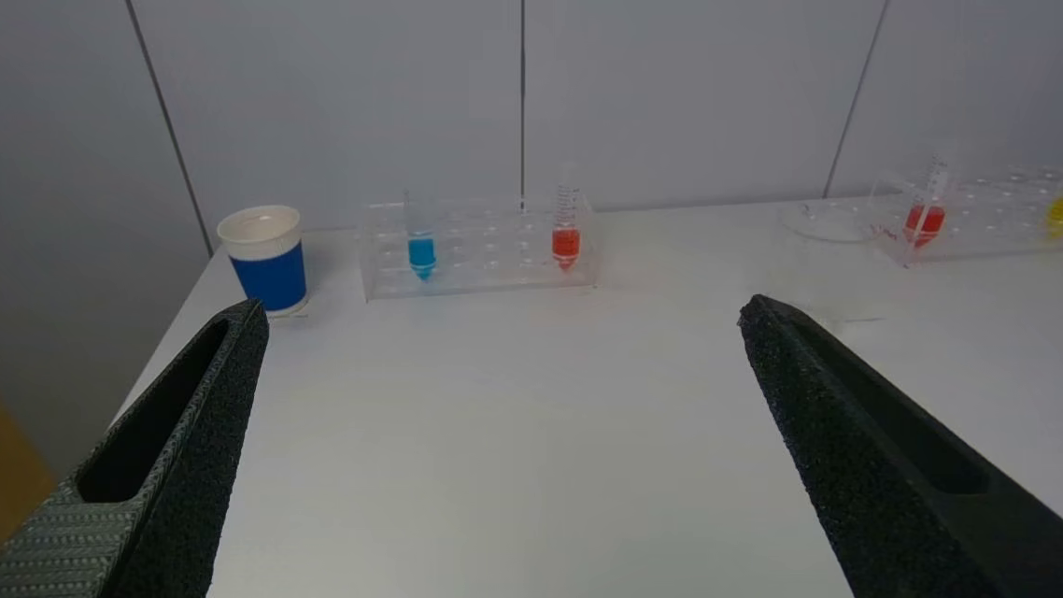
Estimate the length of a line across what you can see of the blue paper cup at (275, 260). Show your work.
Actual size ≈ 6.5 cm
Endpoints: (232, 264), (302, 258)
Apparent size = √((302 − 232)² + (264 − 258)²) = 70 px
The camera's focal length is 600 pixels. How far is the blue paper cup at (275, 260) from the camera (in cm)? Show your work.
Depth = focal length × actual size ÷ apparent size = 600 × 6.5 ÷ 70 = 55.7 cm
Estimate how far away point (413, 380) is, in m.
0.50
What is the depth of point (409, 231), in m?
0.68
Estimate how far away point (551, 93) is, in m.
0.68
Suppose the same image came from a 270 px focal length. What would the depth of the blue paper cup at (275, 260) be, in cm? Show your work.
Depth = focal length × actual size ÷ apparent size = 270 × 6.5 ÷ 70 = 25.1 cm
